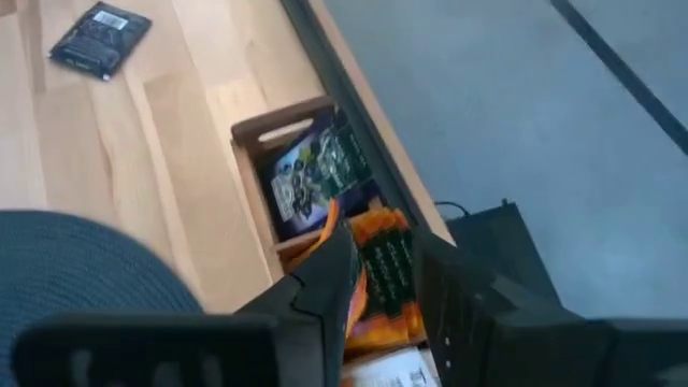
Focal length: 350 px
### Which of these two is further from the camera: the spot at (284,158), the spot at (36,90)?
The spot at (36,90).

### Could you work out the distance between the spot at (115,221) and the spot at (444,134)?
108 centimeters.

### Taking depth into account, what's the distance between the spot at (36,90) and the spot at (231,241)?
23 centimeters.

